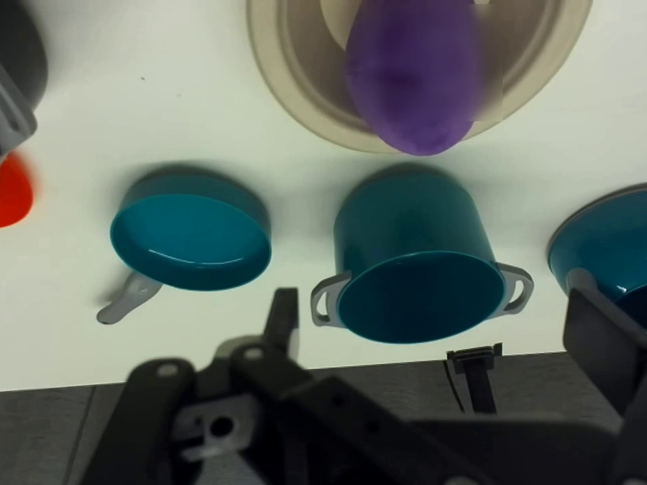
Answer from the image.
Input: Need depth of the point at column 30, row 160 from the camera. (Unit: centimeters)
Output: 33.3 centimeters
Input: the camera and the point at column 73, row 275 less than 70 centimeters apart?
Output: yes
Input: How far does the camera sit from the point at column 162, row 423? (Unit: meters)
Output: 0.093 meters
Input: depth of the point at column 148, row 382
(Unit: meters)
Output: 0.105 meters
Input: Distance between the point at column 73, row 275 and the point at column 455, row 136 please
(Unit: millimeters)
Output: 354 millimeters
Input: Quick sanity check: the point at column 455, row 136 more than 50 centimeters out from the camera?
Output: no
